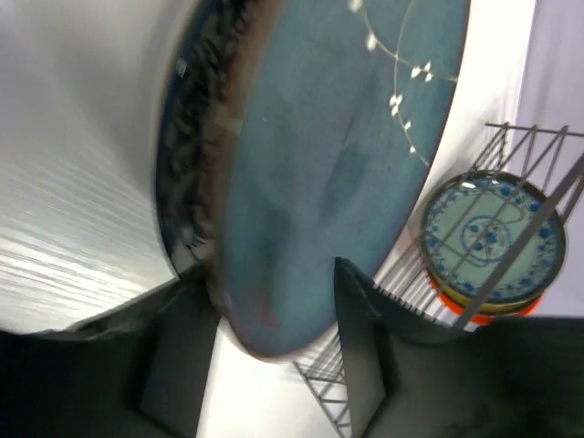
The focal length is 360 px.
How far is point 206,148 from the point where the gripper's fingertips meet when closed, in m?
0.058

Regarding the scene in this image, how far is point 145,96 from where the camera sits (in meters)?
0.144

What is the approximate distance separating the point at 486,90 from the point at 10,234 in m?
0.420

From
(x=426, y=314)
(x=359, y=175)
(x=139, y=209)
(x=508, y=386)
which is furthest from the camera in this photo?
(x=359, y=175)

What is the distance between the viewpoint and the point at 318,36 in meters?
0.147

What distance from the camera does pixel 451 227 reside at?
40.5 centimetres

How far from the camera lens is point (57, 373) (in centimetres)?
7.6

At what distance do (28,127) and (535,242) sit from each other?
43.4 centimetres

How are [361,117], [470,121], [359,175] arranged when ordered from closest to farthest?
[361,117] < [359,175] < [470,121]

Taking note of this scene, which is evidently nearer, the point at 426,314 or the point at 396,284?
the point at 426,314

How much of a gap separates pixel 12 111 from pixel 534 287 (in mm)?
426

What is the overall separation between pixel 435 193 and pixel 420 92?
0.697ft

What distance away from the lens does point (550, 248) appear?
36.5 cm

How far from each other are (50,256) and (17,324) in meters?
0.089

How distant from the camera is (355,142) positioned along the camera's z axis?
0.201m

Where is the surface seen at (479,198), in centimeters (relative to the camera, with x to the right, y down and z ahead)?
(21.3, -2.7, 40.4)

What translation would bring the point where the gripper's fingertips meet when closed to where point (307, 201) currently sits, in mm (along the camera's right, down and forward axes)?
(14, -28, 42)

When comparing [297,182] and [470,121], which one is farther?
[470,121]

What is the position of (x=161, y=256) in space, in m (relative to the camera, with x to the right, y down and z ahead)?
(-0.070, 0.018, 0.191)

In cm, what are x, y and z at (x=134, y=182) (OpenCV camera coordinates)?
(-7.0, -1.8, 16.0)

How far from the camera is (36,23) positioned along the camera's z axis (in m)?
0.111

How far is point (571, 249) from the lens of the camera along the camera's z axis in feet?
2.264

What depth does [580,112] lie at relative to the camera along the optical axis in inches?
16.72

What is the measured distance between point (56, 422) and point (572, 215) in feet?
2.439

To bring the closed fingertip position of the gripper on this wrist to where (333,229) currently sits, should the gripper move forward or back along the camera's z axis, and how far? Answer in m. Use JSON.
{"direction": "forward", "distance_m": 0.070}

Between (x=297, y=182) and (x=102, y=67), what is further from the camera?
(x=297, y=182)

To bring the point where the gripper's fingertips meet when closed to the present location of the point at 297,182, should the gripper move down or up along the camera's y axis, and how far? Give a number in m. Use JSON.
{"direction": "up", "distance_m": 0.036}
